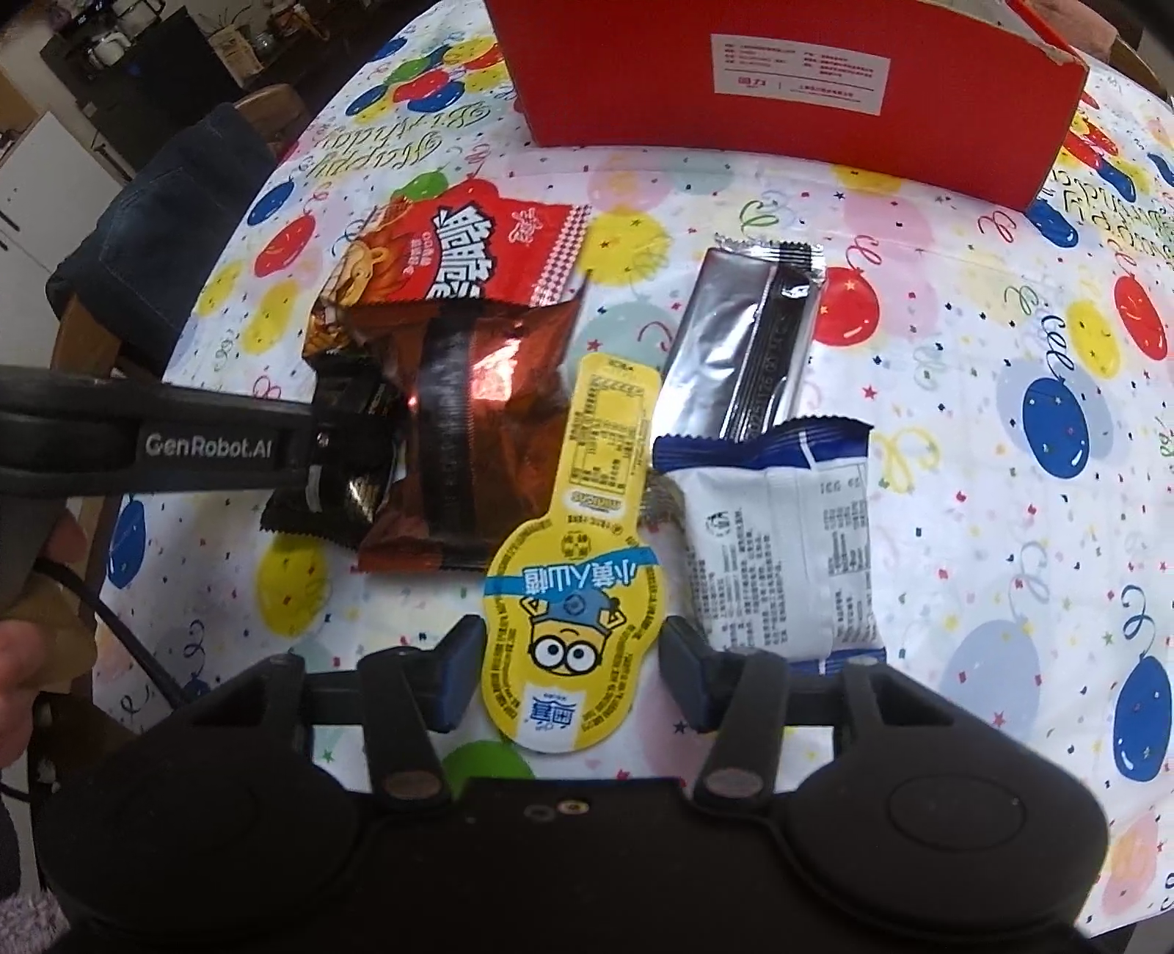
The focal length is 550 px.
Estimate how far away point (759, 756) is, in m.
0.06
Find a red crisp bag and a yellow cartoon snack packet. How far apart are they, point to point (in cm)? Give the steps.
Red crisp bag: pixel (470, 250), depth ≈ 20.7 cm
Yellow cartoon snack packet: pixel (577, 632), depth ≈ 14.2 cm
Gap across the image ≈ 14.5 cm
Depth gap = 20.7 − 14.2 = 6.5 cm
Distance = √(gap across the image² + depth gap²) = √(14.5² + 6.5²) = 15.9 cm
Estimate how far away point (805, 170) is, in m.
0.22
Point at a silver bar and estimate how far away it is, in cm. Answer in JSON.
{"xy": [742, 346], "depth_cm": 17.4}
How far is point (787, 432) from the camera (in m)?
0.15
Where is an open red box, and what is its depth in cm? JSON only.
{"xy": [771, 74], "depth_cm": 17.9}
